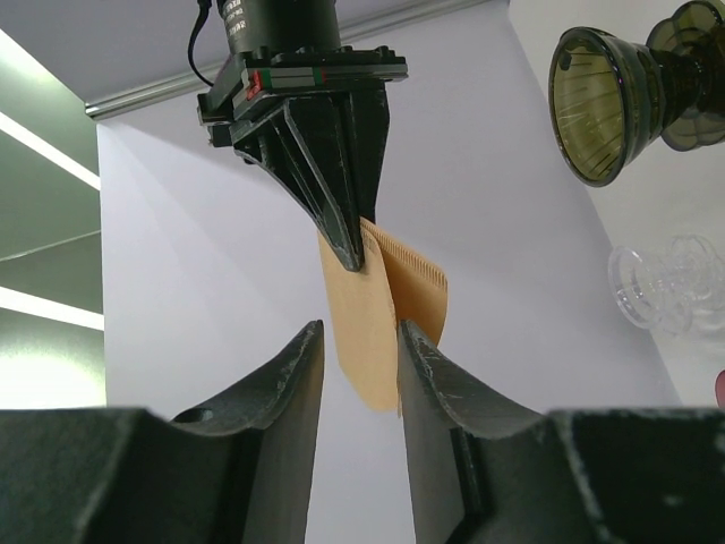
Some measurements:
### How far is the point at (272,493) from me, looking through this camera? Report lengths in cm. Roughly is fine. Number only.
6

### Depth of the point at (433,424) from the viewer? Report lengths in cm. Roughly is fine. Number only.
7

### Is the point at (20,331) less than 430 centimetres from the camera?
Yes

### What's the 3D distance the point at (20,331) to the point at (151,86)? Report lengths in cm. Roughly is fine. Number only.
146

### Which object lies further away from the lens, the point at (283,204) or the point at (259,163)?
point at (283,204)

